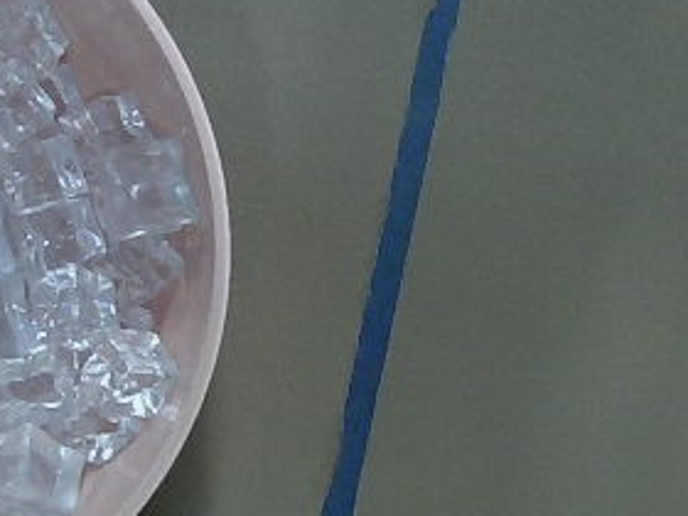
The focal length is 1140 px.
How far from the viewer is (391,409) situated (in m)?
0.369

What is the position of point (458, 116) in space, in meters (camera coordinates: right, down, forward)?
(0.037, -0.046, 0.374)

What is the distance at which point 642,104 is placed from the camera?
374 millimetres

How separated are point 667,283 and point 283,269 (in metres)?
0.124

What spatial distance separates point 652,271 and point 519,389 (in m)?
0.057

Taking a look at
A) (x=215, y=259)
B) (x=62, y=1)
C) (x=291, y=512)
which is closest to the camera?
(x=215, y=259)

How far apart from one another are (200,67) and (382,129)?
63 mm

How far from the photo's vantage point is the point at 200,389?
0.276 meters

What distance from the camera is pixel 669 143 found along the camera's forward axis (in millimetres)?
374

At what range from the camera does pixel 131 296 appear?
32.3 centimetres

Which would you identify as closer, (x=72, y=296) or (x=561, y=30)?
(x=72, y=296)

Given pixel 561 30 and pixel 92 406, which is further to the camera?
pixel 561 30

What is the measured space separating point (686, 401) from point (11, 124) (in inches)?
8.94

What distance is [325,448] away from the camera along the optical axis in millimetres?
368

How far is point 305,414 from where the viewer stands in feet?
1.209

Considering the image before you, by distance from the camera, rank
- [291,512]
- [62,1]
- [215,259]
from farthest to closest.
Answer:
[291,512] → [62,1] → [215,259]

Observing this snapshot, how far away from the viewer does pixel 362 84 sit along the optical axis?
37.4 centimetres

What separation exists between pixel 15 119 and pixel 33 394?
0.078m

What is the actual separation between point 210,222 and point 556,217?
134 millimetres

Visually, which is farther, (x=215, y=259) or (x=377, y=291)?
(x=377, y=291)

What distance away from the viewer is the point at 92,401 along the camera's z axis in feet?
1.038

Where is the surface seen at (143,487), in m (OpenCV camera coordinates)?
(-0.049, 0.056, 0.272)

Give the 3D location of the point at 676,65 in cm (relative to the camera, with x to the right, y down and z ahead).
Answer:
(10.7, -6.2, 37.5)
